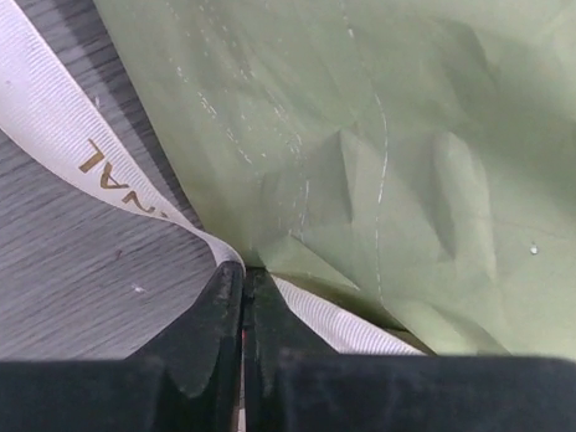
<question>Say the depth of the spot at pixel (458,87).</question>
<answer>Around 8.5 cm.</answer>
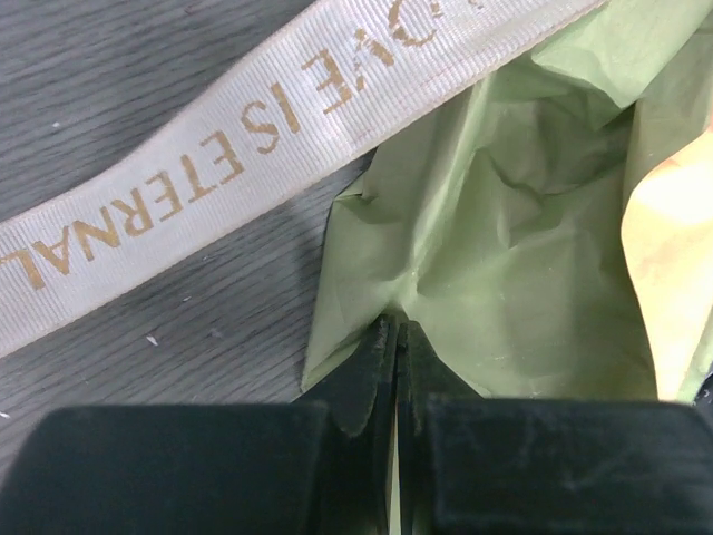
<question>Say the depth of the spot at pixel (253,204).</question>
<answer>Around 10.8 cm.</answer>
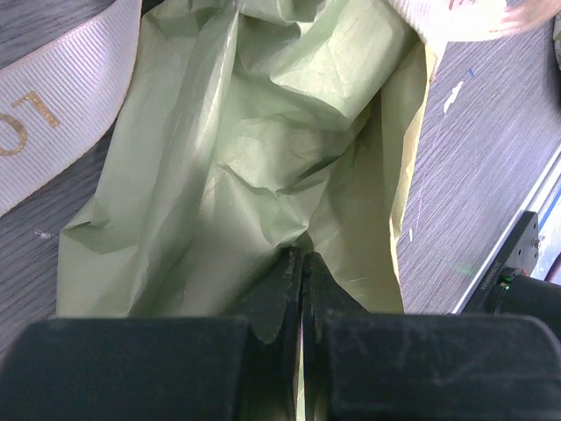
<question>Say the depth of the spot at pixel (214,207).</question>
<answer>Around 10.5 cm.</answer>
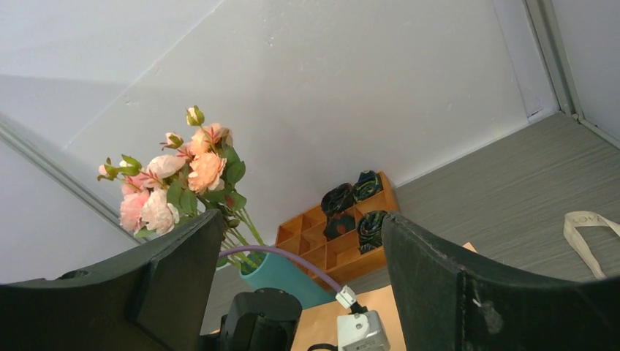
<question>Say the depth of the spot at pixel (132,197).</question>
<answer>Around 51.3 cm.</answer>
